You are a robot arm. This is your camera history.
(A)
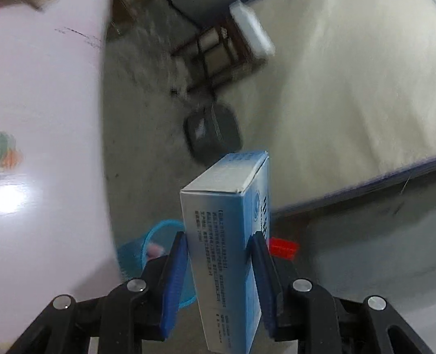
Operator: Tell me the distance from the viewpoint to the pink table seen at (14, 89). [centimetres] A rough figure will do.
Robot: 19 cm
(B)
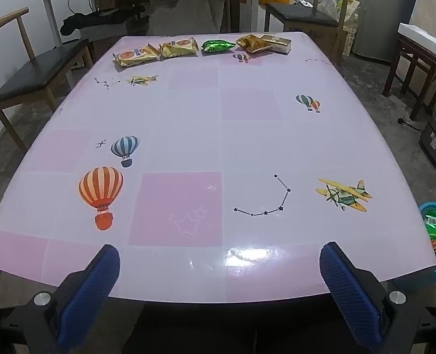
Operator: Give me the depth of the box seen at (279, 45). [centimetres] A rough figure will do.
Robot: 53 cm
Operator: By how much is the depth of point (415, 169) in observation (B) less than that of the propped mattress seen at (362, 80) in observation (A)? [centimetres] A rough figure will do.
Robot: 28 cm
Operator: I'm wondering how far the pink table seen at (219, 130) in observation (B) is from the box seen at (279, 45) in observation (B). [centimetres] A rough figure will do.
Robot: 35 cm
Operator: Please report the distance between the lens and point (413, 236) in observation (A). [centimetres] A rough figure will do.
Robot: 191 cm
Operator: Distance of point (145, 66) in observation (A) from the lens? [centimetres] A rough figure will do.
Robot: 115 cm
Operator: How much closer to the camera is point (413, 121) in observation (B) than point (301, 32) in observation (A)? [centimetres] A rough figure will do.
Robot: 20 cm
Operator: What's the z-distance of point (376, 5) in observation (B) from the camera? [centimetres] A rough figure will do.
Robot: 131 cm
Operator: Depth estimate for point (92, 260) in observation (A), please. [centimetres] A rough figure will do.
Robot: 23 cm
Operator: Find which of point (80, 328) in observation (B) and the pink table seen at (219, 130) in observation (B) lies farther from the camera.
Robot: the pink table seen at (219, 130) in observation (B)
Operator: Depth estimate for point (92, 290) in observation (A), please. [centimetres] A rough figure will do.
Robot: 21 cm
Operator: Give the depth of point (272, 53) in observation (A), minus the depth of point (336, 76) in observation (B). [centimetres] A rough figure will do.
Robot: 85 cm
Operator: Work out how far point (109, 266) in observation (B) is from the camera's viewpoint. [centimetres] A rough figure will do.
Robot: 10 cm
